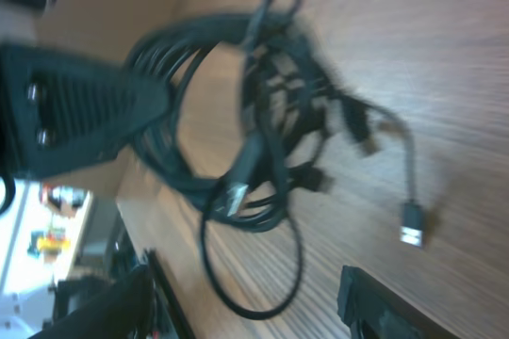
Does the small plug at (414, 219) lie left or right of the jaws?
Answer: right
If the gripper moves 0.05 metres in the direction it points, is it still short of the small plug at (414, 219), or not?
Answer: yes
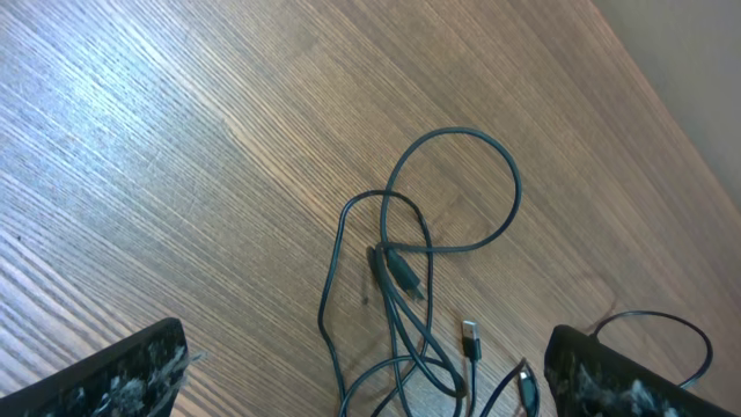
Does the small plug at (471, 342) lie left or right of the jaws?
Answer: right
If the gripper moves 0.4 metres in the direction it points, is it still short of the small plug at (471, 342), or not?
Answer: no
